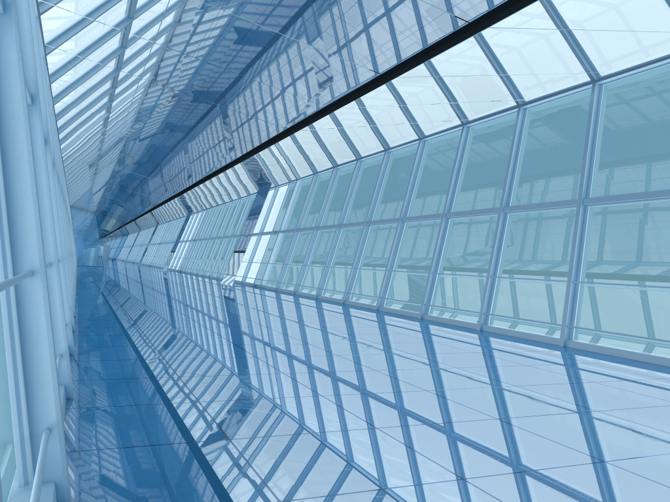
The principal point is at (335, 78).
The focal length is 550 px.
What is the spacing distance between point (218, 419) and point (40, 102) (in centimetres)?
426

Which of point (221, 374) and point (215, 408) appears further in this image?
point (221, 374)

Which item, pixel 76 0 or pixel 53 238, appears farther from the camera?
pixel 76 0

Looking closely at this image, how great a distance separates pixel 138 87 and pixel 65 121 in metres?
5.77

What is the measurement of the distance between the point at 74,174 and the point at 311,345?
666 inches

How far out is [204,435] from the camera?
3424 mm

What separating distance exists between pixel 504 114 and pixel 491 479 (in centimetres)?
1021

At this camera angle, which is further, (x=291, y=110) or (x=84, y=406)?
(x=291, y=110)

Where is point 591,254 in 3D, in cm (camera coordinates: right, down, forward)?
(2194, 1509, 4744)

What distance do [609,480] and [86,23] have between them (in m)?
8.13

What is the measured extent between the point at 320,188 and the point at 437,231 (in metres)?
9.09

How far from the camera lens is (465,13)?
5.79 meters

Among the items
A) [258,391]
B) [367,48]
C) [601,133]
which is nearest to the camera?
[258,391]

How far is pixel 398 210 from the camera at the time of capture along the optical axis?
39.6 m

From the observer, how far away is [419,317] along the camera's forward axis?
11919 millimetres

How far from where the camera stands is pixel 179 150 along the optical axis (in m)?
15.3

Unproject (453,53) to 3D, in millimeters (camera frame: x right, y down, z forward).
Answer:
(1475, -308, 6920)

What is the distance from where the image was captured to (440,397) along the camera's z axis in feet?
15.4

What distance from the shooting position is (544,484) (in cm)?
288

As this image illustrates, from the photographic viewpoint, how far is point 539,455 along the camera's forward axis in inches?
131

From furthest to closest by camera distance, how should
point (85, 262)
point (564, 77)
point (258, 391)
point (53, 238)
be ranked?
point (85, 262), point (564, 77), point (258, 391), point (53, 238)

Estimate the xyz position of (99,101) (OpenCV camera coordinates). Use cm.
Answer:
(-529, 52, 1243)

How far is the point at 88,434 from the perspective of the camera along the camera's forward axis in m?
3.33
